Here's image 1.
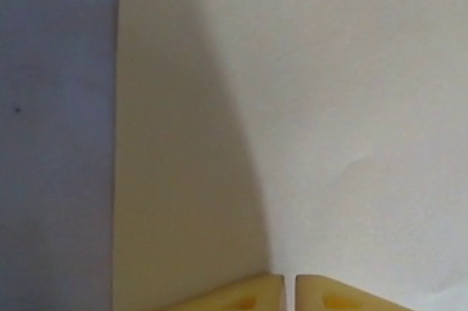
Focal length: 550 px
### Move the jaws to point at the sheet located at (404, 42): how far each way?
right 21 millimetres / up 38 millimetres

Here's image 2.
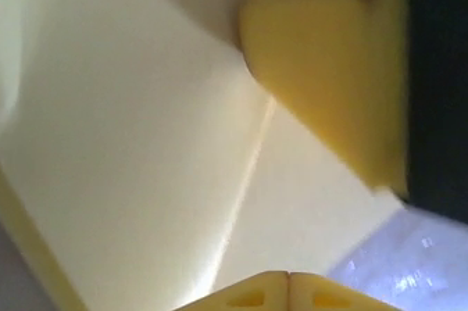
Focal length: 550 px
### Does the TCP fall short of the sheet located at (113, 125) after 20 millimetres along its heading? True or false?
false

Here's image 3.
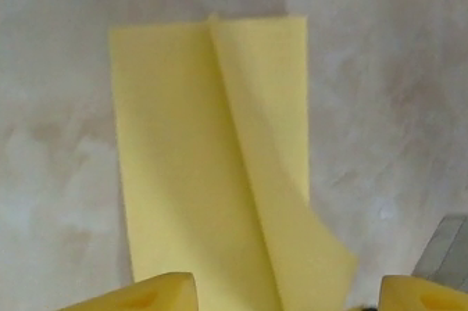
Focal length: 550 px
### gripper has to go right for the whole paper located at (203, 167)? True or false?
false

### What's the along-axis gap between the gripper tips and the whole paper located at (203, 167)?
approx. 113 millimetres

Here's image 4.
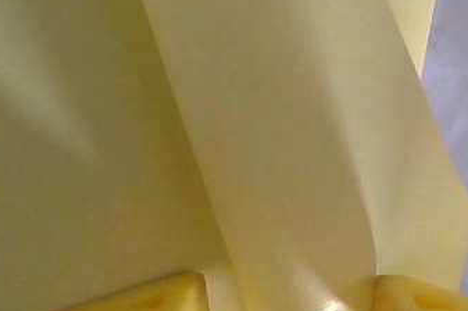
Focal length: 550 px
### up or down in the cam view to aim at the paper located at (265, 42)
up

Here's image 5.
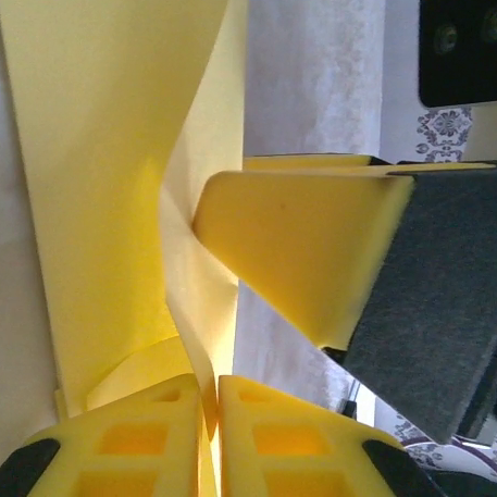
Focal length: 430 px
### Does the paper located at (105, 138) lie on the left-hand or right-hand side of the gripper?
left

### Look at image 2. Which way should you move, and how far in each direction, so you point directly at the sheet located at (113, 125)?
left 29 millimetres / up 29 millimetres

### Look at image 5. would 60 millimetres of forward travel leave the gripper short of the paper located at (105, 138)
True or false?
false

